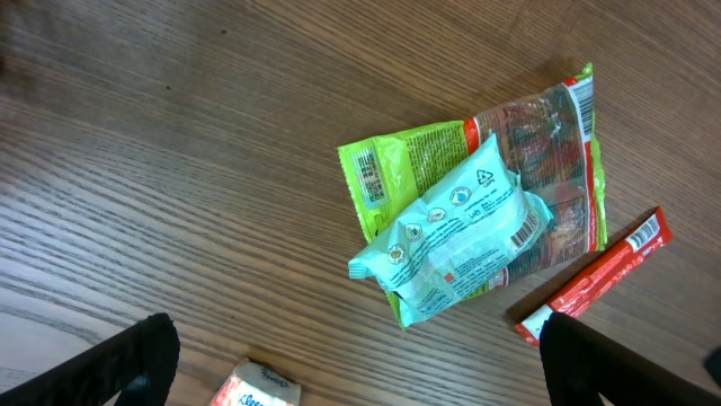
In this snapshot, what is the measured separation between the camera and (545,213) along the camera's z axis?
0.246 meters

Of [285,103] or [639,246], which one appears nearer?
[285,103]

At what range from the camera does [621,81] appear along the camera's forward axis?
0.858 ft

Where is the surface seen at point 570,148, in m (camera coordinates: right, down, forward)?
(0.137, -0.037, 0.238)

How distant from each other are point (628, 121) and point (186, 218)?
322mm

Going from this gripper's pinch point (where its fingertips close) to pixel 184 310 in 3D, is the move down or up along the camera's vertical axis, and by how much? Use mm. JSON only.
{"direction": "down", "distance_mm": 40}

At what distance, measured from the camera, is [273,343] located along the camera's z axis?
0.269m

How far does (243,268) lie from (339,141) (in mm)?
108

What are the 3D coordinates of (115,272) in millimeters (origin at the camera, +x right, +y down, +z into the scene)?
(-160, 44, 236)

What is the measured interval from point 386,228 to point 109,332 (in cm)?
20.1

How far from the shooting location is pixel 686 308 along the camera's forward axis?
334 mm

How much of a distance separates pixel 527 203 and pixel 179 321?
0.812ft

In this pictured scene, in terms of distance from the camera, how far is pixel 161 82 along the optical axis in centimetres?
21.1

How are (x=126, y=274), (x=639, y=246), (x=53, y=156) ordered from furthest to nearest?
(x=639, y=246) → (x=126, y=274) → (x=53, y=156)

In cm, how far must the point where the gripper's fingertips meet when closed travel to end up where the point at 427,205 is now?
13.9

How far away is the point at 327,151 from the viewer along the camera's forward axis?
238 mm

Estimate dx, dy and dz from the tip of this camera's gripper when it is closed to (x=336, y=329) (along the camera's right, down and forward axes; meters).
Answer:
(-0.018, 0.061, 0.180)

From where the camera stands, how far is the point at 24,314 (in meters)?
0.233

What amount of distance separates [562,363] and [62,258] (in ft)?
0.904

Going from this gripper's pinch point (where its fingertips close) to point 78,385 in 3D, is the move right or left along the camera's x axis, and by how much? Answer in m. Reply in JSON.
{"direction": "left", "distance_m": 0.049}

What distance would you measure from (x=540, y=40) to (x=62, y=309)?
0.362 meters

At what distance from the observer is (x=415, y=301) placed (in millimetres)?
240

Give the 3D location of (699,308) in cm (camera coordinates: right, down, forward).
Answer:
(31.3, 9.7, 33.7)

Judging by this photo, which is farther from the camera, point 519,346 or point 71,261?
point 519,346

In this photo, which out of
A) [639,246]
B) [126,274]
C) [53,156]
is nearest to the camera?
[53,156]

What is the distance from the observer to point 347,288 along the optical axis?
10.53 inches

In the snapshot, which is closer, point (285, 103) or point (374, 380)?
point (285, 103)
